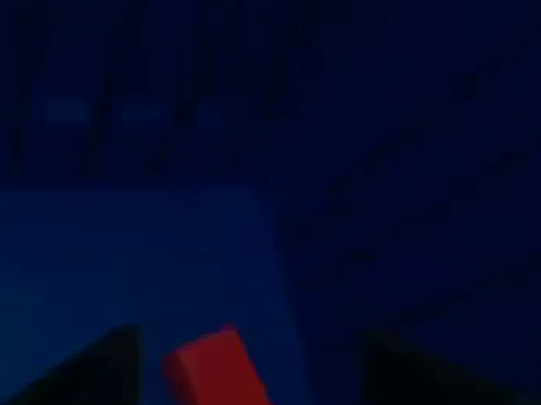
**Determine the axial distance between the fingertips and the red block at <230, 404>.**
Approximately 7.7 centimetres.

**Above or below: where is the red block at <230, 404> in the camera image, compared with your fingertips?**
Below.

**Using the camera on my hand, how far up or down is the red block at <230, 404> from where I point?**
Down 7.1 centimetres.

